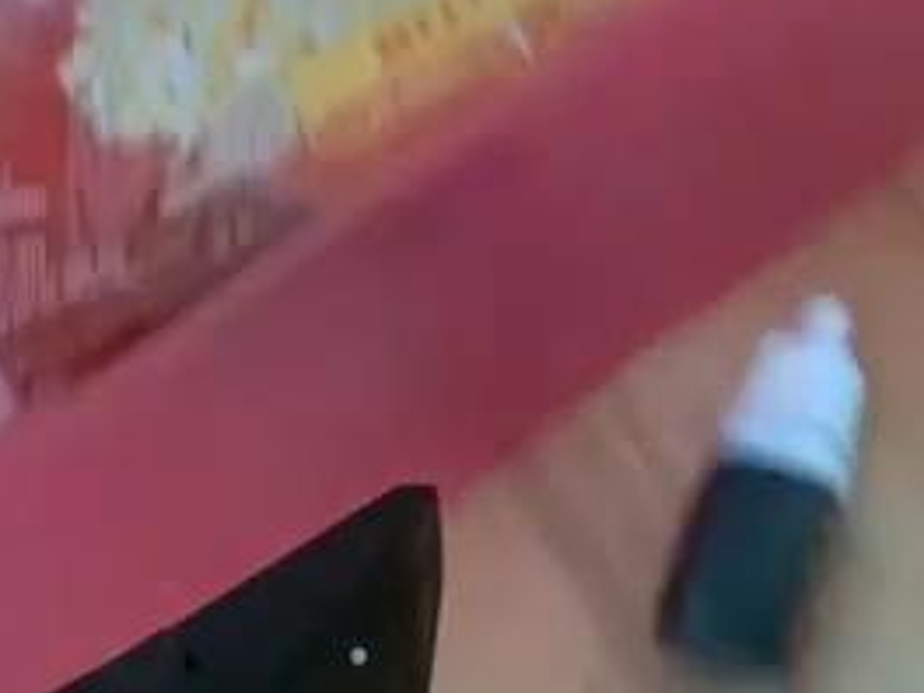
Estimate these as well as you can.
Jaw opening for the small bottle?
17 mm
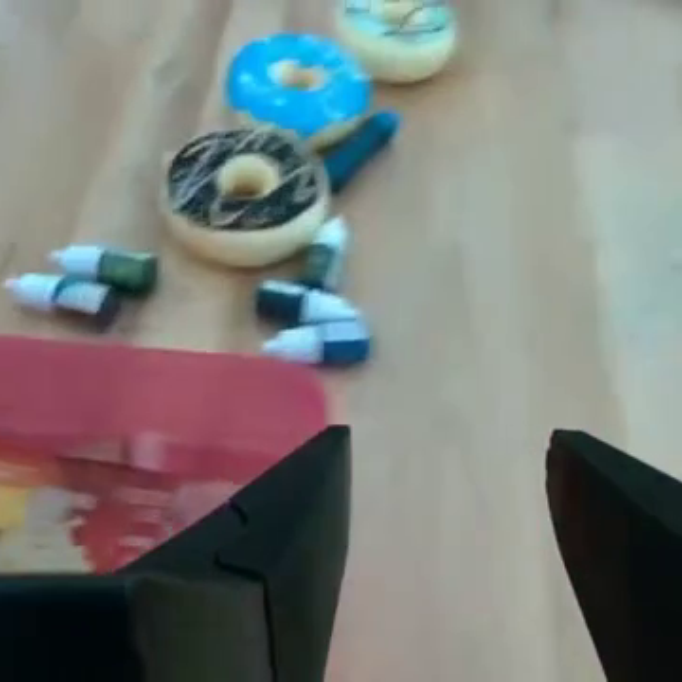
Jaw opening for the doughnut at (247, 182)?
A: 37 mm
B: 17 mm
C: 80 mm
D: 8 mm
C
